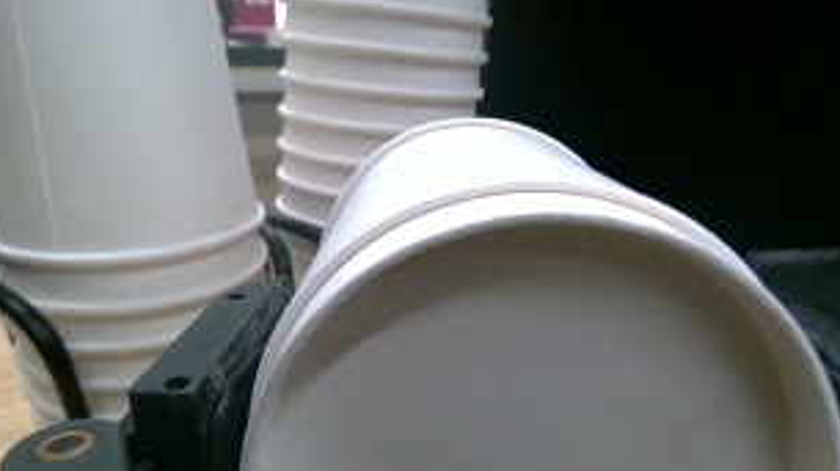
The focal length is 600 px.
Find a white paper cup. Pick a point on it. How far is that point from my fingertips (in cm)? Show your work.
Where the fingertips would meet: pixel (488, 348), depth ≈ 11.4 cm
White paper cup: pixel (546, 414), depth ≈ 7.0 cm
Ahead = object depth - fingertip depth = 7.0 - 11.4 = -4.4 cm
Right of the fingertips ≈ 0.3 cm
Down from the fingertips ≈ 0.5 cm
Total distance = √(ahead² + right² + down²) = √((-4.4)² + 0.3² + 0.5²) = 4.4 cm
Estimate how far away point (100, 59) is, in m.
0.157
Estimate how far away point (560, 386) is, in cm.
6.9
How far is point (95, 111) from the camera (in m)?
0.160
